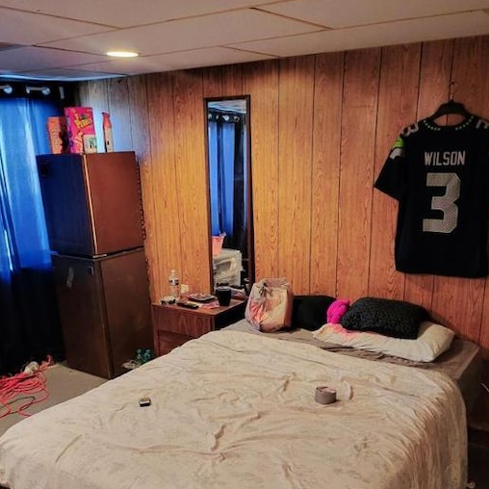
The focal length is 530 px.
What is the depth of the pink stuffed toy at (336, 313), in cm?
320.4
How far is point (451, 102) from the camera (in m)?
2.77
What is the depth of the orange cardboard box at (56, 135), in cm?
391.4
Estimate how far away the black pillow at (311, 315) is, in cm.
327.1
